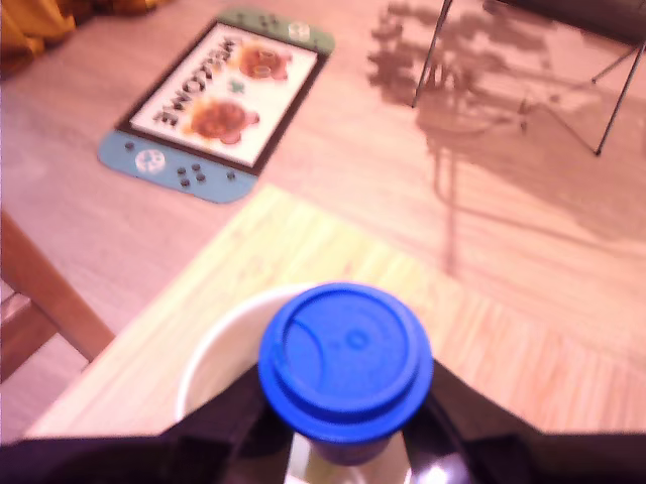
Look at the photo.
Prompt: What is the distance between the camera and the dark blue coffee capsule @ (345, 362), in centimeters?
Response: ~9.4 centimeters

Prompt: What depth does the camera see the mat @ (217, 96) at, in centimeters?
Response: ~139.3 centimeters

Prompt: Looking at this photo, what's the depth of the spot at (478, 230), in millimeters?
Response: ~1224 millimeters

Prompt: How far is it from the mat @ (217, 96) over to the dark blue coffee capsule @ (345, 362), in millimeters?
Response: ~1426 millimeters

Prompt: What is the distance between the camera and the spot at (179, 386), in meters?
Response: ~0.214 meters

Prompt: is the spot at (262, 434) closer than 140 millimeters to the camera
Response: yes

